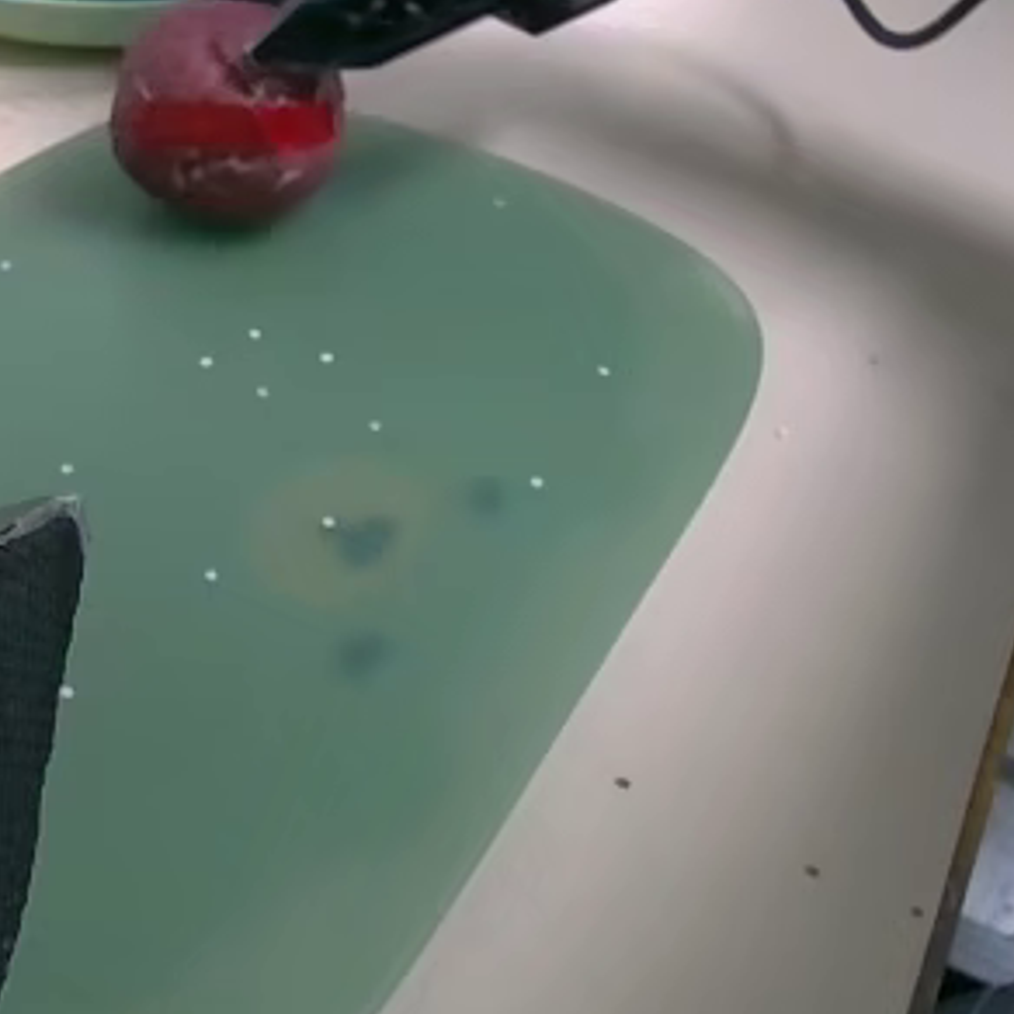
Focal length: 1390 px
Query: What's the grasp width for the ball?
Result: 5.5 centimeters
